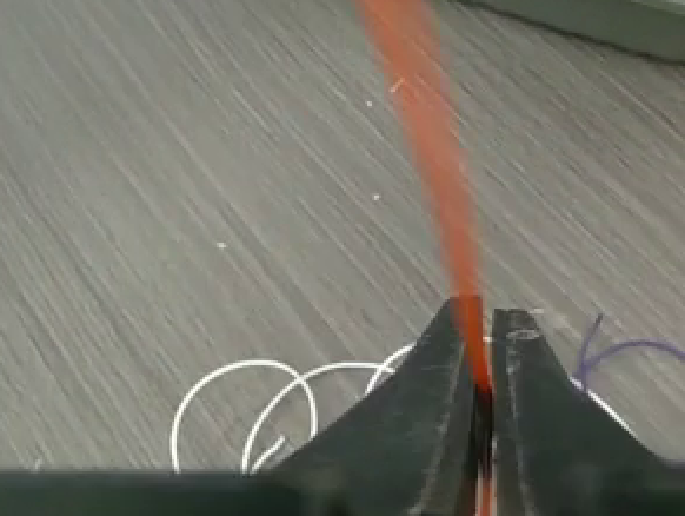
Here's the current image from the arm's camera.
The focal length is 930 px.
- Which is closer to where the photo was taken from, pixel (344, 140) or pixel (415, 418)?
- Pixel (415, 418)
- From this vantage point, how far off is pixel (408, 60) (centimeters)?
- ~47.2 cm
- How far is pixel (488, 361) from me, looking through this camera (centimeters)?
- ~11.5 cm
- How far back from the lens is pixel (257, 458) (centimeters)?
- ~37.9 cm
